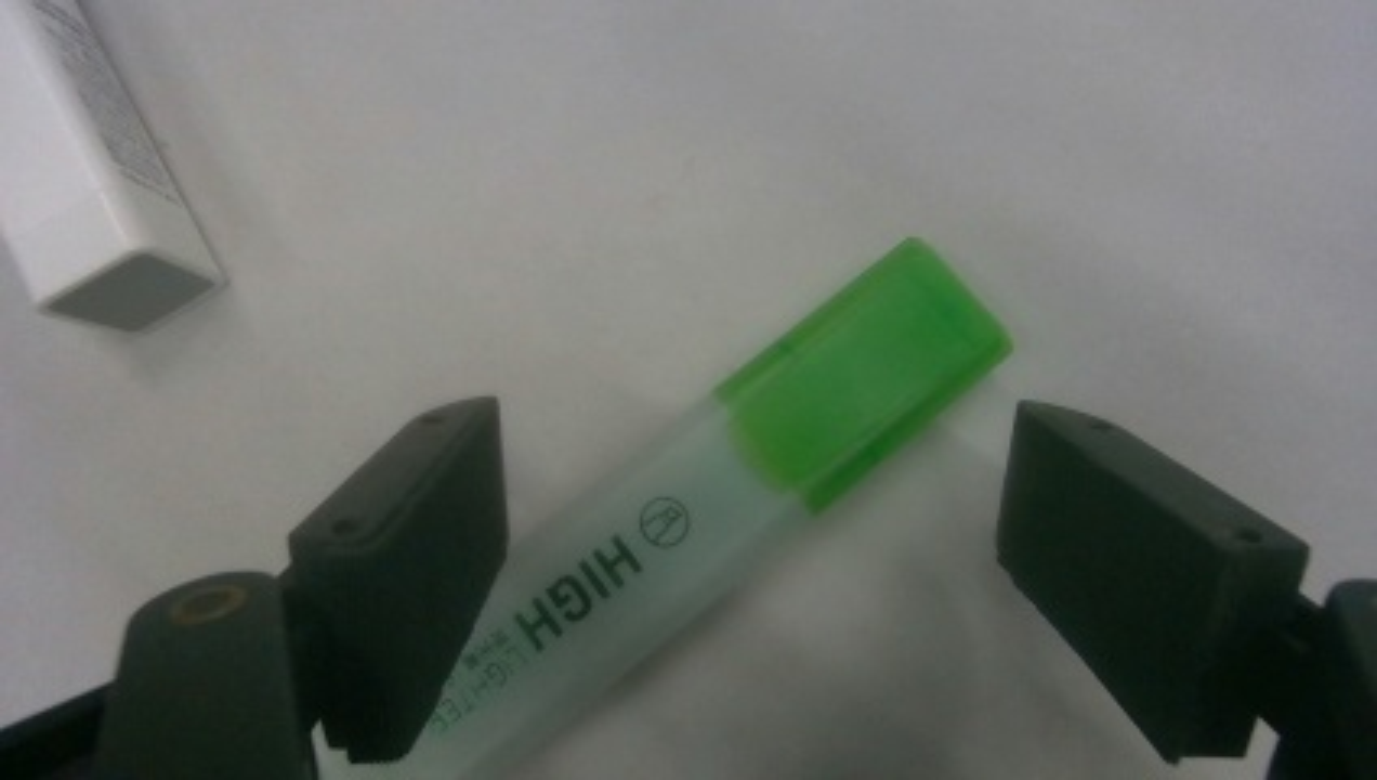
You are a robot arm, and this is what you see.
> I want to know how far the green cap is from the camera. Tell me briefly.
0.103 m from the camera.
> For a 0.01 m opening, is the green cap narrow enough? (Y/N)
N
> What's the biggest dimension of the green cap? Answer in a sentence.
It's about 0.041 m long.
> Give me the range from the camera to the green-capped highlighter. Answer in a sentence.
The depth is 0.100 m.
